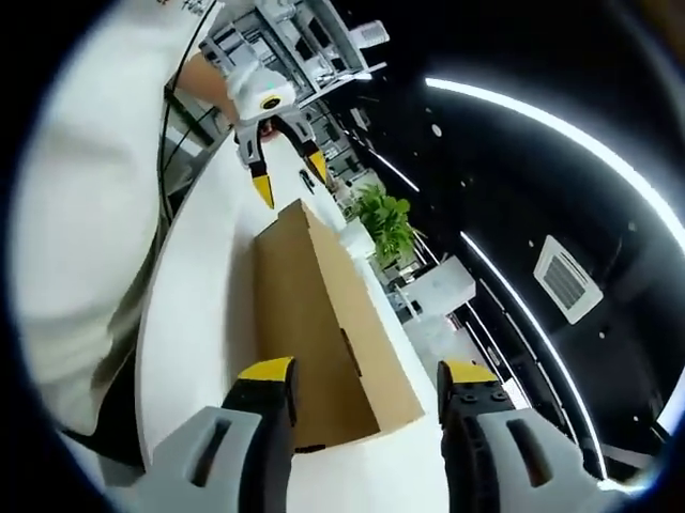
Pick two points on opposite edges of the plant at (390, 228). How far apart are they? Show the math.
Real span ≈ 33.1 cm
Edge pixels: (365, 188), (407, 253)
Span in the image = √((407 - 365)² + (253 - 188)²) = 77 px
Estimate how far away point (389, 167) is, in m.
5.080
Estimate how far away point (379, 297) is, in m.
1.096
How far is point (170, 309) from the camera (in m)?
0.122
